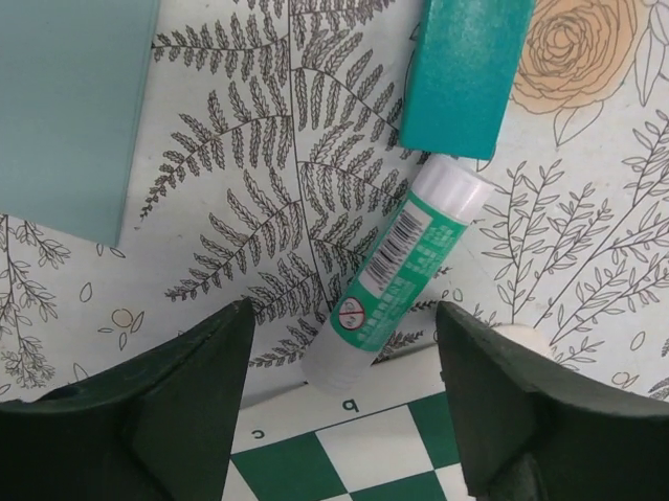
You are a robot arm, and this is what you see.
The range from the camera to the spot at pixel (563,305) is 14.9 cm.
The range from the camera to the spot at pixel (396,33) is 11.8 cm.
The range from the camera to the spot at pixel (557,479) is 6.3 cm.
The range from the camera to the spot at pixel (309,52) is 12.0 cm.
